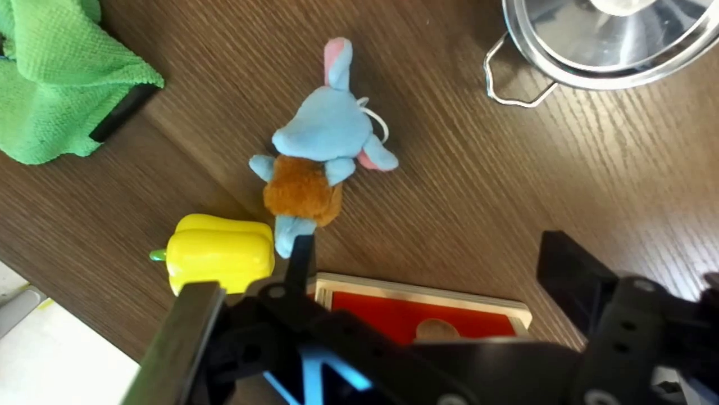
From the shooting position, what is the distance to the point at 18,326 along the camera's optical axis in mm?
1168

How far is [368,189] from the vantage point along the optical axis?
24.8 cm

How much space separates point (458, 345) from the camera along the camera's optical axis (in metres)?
0.10

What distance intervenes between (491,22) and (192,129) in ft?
0.56

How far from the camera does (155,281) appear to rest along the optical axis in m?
0.29

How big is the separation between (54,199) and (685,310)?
32.2cm

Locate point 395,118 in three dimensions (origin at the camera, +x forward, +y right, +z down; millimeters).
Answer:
(228, 19, -47)

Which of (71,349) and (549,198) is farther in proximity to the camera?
(71,349)

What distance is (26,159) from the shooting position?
0.773 feet

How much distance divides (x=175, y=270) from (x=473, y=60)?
19.4 centimetres

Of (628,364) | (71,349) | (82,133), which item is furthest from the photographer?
(71,349)

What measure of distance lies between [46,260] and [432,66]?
11.17 inches

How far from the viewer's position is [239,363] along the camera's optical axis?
113 mm

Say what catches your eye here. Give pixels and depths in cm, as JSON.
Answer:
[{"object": "plush animal", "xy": [319, 134], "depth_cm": 19.7}, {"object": "yellow toy bell pepper", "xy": [219, 254], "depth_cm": 22.9}]

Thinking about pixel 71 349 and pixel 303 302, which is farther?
pixel 71 349

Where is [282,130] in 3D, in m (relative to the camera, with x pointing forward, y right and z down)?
(0.190, -0.036, -0.034)

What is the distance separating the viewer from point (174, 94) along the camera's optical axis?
23.0 centimetres

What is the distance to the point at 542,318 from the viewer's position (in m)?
0.28
